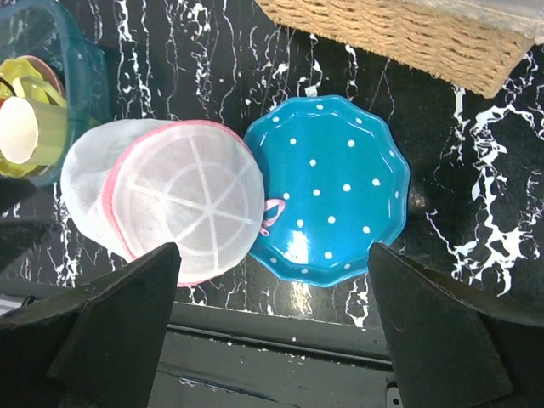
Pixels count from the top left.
Find which of the spot at pixel 231,149 and the spot at pixel 245,326 lies farther from the camera. Answer: spot at pixel 245,326
between the spot at pixel 123,350 and the spot at pixel 437,107 which is further from camera Answer: spot at pixel 437,107
Which lies at the greater depth: the spot at pixel 343,161 or the spot at pixel 24,64? Answer: spot at pixel 24,64
i need the depth for the spot at pixel 2,149
(in cm) Digits only. Answer: 42.1
Quick check: how far is the spot at pixel 231,149 from the spot at pixel 2,149 in cm? Digits only. Answer: 31.8
